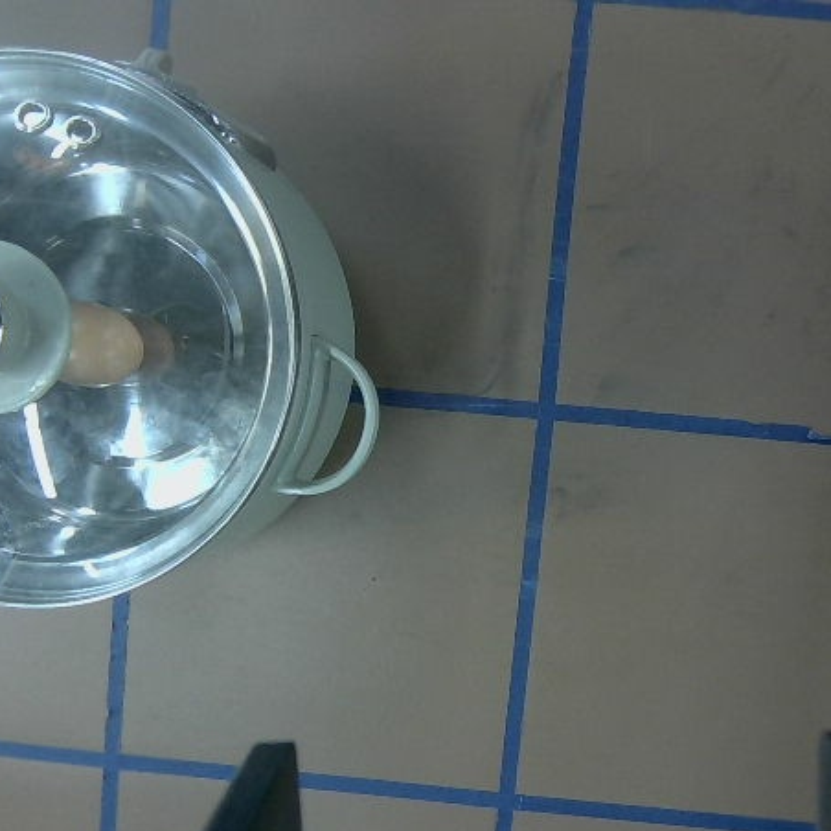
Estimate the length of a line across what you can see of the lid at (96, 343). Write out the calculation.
Physical span ≈ 22.9 cm
Opposite edges: (96, 61), (96, 596)
Apparent span = 596 − 61 = 535 px
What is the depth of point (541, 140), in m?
0.482
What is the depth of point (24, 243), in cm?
44.1
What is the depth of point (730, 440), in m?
0.493
